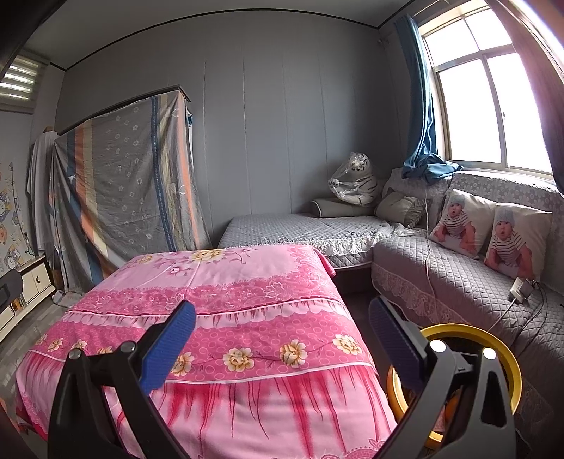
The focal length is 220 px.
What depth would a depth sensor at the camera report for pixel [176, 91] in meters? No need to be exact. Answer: ~1.2 m
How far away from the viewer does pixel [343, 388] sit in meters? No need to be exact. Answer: ~0.2 m
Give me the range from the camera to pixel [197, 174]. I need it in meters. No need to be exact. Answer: ~1.9 m
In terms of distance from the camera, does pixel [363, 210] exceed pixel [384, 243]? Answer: yes
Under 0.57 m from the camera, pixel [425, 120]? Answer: no
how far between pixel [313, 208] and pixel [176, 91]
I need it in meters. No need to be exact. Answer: ~1.6 m
